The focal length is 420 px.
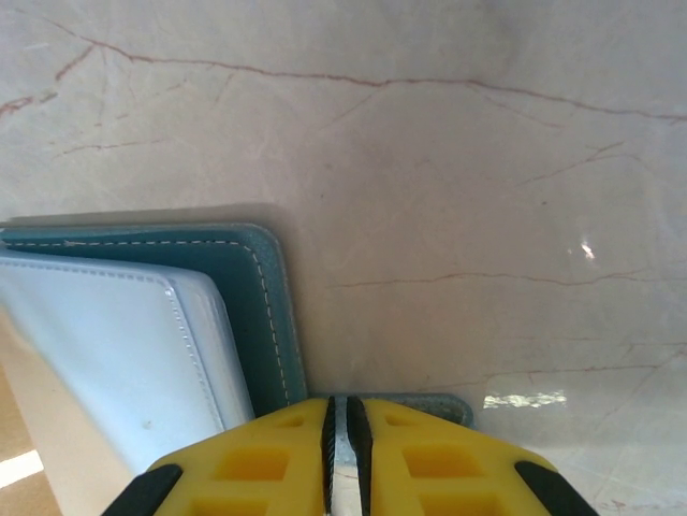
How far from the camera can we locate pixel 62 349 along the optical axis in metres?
0.093

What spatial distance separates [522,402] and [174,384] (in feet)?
0.233

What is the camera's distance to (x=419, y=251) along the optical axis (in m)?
0.071

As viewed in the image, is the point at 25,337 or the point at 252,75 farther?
the point at 25,337

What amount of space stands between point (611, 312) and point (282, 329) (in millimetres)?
58

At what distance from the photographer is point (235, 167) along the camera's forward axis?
70mm

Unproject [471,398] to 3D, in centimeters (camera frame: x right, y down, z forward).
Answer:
(2.7, 2.8, 8.5)

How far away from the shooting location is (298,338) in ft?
0.279

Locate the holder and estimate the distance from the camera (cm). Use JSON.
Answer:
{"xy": [263, 302], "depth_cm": 7.8}

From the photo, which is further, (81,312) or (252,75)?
(81,312)

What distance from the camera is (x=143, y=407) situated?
9.6cm

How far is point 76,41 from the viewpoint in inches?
2.56

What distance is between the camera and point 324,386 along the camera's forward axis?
0.296ft

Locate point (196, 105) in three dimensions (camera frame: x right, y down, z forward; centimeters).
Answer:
(-2.2, -2.4, 6.7)

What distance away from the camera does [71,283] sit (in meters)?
0.082

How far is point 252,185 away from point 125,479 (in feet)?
0.311

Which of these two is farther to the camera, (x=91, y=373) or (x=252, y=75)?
(x=91, y=373)
